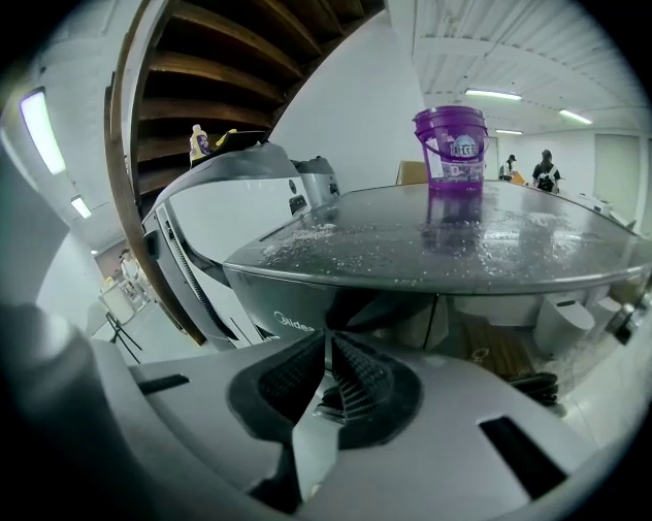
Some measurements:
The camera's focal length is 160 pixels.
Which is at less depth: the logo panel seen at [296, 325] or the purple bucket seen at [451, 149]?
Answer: The logo panel is the nearer one.
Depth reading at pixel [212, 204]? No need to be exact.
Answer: About 332 mm.
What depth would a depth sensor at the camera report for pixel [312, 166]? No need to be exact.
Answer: That's 980 mm.
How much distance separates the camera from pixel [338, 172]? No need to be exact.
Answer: Looks like 1270 mm.
